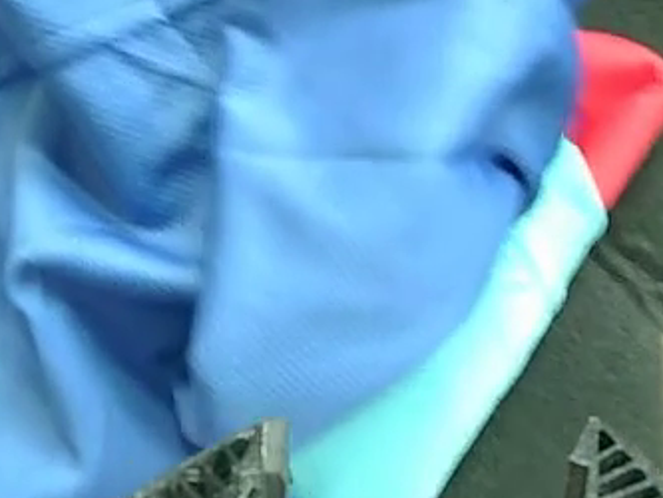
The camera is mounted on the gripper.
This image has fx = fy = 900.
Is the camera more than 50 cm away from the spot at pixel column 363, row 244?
No
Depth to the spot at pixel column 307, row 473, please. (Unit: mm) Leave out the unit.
240
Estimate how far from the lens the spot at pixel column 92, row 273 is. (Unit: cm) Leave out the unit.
22.2
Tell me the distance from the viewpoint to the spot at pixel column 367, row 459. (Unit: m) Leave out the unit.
0.240
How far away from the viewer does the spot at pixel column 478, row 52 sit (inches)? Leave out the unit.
8.0
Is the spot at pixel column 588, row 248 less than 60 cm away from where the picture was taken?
Yes
